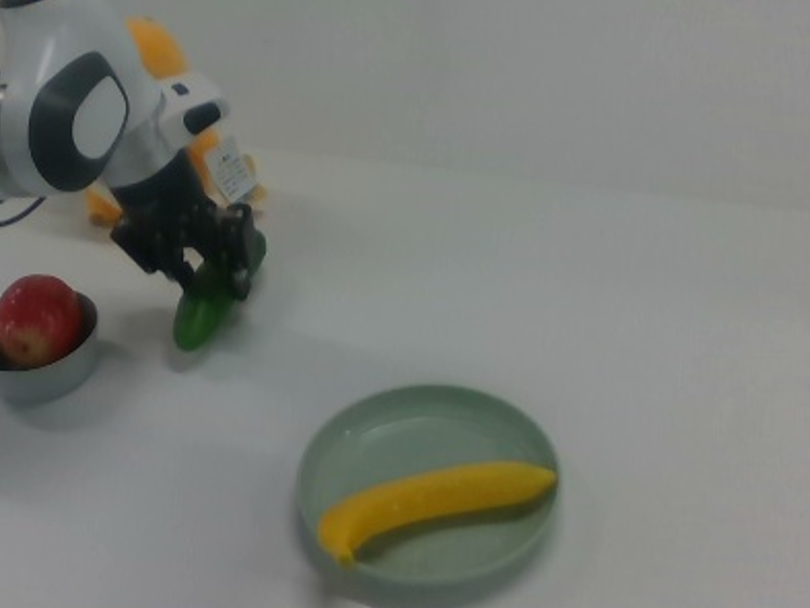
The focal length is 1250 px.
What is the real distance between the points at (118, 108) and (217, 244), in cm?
21.0
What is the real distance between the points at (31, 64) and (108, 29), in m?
0.078
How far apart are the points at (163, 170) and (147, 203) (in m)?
0.031
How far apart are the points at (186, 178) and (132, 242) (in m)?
0.106
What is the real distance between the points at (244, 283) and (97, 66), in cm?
28.4
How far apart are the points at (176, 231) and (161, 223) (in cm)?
4.2
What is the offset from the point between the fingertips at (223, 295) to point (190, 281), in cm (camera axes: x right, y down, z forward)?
-3.1, -1.3, 0.0
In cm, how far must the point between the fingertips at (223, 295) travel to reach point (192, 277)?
3.4
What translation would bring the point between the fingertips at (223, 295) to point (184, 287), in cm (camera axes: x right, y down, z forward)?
-3.6, -0.8, -0.9
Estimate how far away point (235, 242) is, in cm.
108.5
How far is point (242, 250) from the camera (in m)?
1.091
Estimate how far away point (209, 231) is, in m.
1.090
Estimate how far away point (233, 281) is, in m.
1.127
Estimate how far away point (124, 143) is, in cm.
100.1
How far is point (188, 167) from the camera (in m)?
1.061
